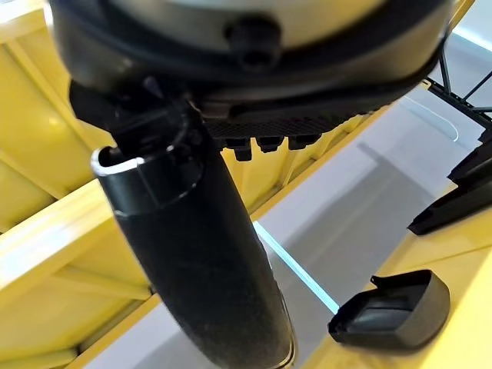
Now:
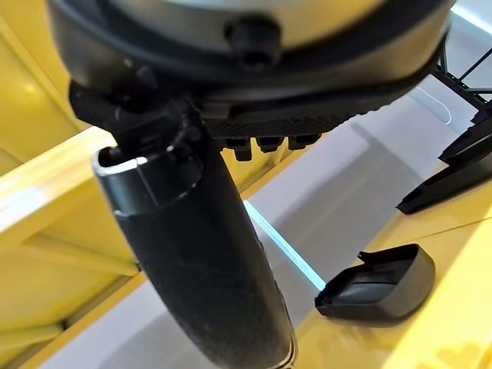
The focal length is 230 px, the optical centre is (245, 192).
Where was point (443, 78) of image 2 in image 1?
[447, 98]
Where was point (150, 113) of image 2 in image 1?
on the gripper
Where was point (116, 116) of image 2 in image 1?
on the gripper
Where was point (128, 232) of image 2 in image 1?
on the gripper
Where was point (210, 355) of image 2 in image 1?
on the gripper
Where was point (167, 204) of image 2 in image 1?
on the gripper
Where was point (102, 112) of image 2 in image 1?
on the gripper
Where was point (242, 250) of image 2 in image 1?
on the gripper
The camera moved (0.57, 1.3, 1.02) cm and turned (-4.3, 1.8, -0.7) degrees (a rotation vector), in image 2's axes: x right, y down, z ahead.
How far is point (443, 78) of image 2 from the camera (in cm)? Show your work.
Match in image 1: (447, 98)
Lens distortion: small
With the camera's turn undone = (447, 98) rotated by (4.3, -1.8, 0.7) degrees = (442, 83)
Parallax in y = 83 − 78 = 5 px, too small to triangulate
Estimated depth ≈ 75.3 cm
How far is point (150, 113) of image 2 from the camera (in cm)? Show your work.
Match in image 1: it moves with the camera, so can't triangulate
Estimated depth ≈ 5.6 cm
